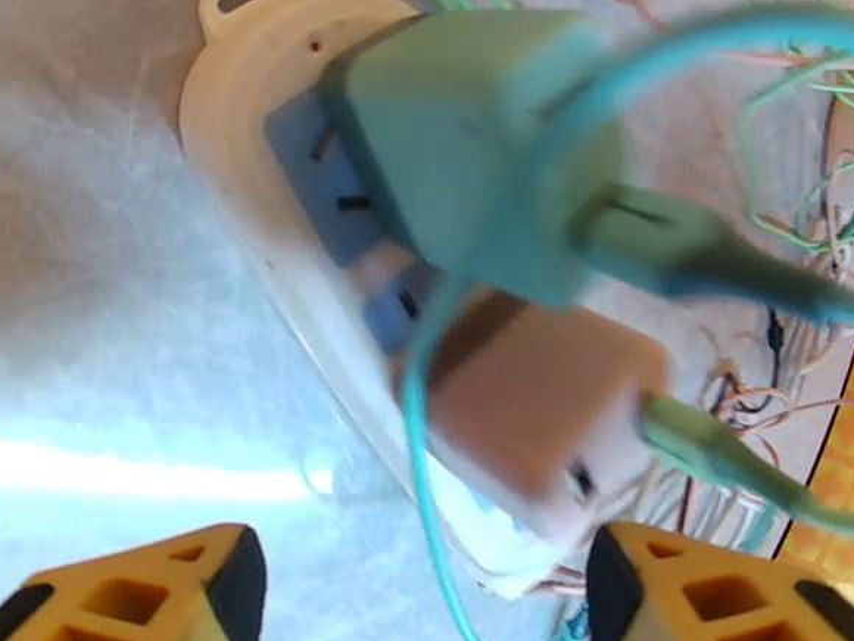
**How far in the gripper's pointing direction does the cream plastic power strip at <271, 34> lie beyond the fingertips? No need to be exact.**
Approximately 5 cm.

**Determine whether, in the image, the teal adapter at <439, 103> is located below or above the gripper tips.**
The teal adapter at <439, 103> appears above the gripper tips in the image.

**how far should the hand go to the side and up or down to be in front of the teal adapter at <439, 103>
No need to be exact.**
0 cm to the right and 6 cm up, roughly.

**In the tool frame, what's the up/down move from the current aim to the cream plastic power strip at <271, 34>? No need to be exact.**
Target offset 7 cm up.

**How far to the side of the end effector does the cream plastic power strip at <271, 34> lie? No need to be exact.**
For the cream plastic power strip at <271, 34>: 3 cm to the left.

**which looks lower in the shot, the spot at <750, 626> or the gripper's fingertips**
The spot at <750, 626> is lower in the shot.

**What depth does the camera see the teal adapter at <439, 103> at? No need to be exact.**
8 cm from the camera.

